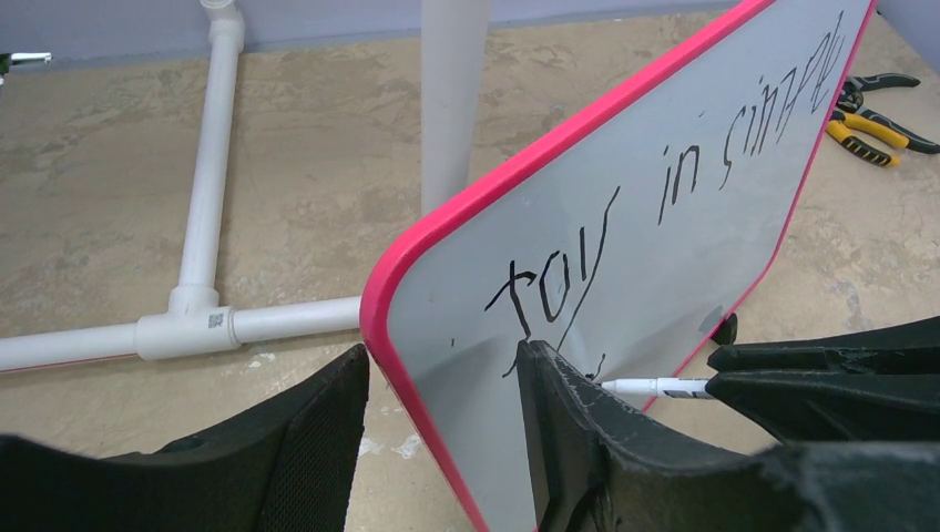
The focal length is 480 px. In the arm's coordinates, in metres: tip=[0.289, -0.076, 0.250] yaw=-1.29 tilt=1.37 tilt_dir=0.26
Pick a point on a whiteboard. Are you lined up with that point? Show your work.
Whiteboard: at (599, 249)
Where the gripper would land if lowered vertically: (451, 348)
Gap right in the image ≈ 0.055 m
Gap up in the image ≈ 0.044 m
Image right, in the arm's axes = (cos(yaw), sin(yaw)) = (cos(-1.29), sin(-1.29)) = (0.277, -0.961)
Image up, in the arm's axes = (-sin(yaw), cos(yaw)) = (0.961, 0.277)
Move = gap right × image right + gap up × image up = 0.055 × (0.277, -0.961) + 0.044 × (0.961, 0.277) = (0.058, -0.041) m
Target = tip + move = (0.289, -0.076) + (0.058, -0.041) = (0.347, -0.117) m
Length of the move = √(0.058² + (-0.041)²) = 0.071 m
Lined up (within 0.02 m)? 0.071 ≥ 0.02, so no
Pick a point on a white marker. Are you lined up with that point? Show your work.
White marker: at (683, 388)
Where the gripper would land if lowered vertically: (451, 348)
Gap right in the image ≈ 0.112 m
Gap up in the image ≈ 0.010 m (measured in the arm's xy plane; from this camera angle, the point appears below the landing spot)
Image right, in the arm's axes = (cos(yaw), sin(yaw)) = (cos(-1.29), sin(-1.29)) = (0.277, -0.961)
Image up, in the arm's axes = (-sin(yaw), cos(yaw)) = (0.961, 0.277)
Move = gap right × image right + gap up × image up = 0.112 × (0.277, -0.961) + 0.010 × (0.961, 0.277) = (0.041, -0.105) m
Target = tip + move = (0.289, -0.076) + (0.041, -0.105) = (0.330, -0.181) m
Length of the move = √(0.041² + (-0.105)²) = 0.113 m
Lined up (within 0.02 m)? 0.113 ≥ 0.02, so no
